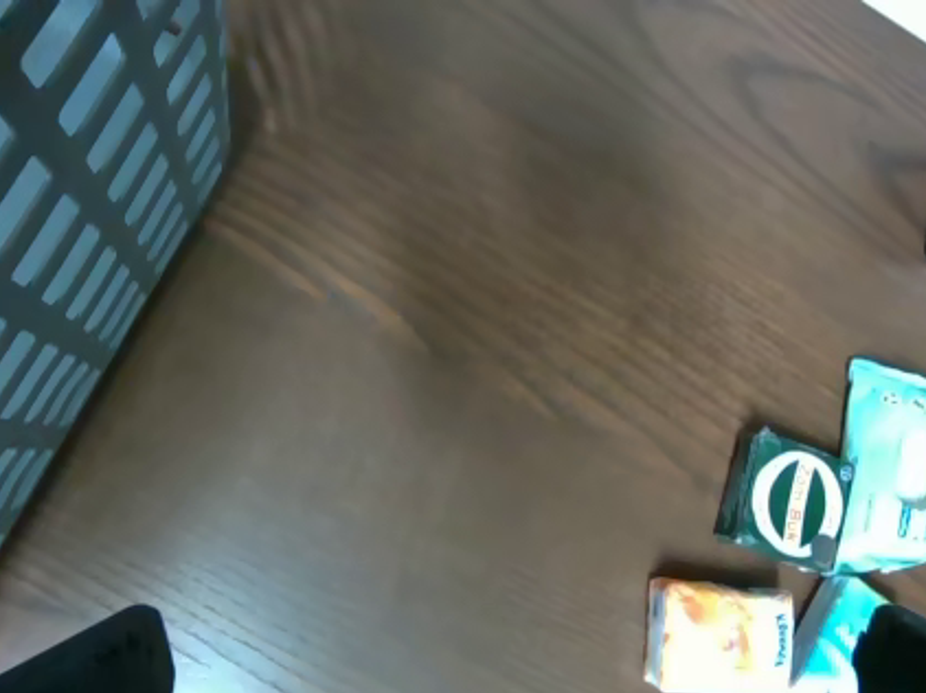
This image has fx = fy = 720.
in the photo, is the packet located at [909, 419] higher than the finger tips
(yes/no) yes
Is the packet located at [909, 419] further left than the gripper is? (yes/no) no
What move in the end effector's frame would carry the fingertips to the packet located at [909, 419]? 23.1 cm right; 12.0 cm down; 29.1 cm forward
